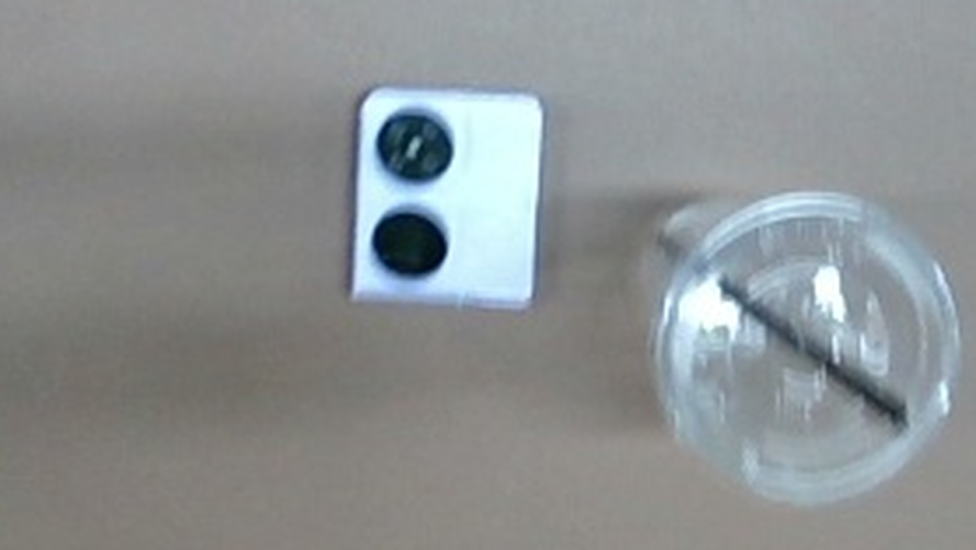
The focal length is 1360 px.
**the thing seen at <446, 204>, width
Answer in inches. Roughly is fine. Digits only.**
3

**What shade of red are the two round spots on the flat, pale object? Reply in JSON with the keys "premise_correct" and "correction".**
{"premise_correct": false, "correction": "The two round spots are not red; they are very dark, close to black."}

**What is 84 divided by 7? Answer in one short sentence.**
84 divided by 7 is 12.

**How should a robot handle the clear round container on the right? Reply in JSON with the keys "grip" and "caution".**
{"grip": "hold it gently by its sides", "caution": "avoid squeezing hard, as it may crack or deform, and keep it steady"}

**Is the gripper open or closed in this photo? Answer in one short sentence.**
No gripper is visible in the photo, so it can't be determined.

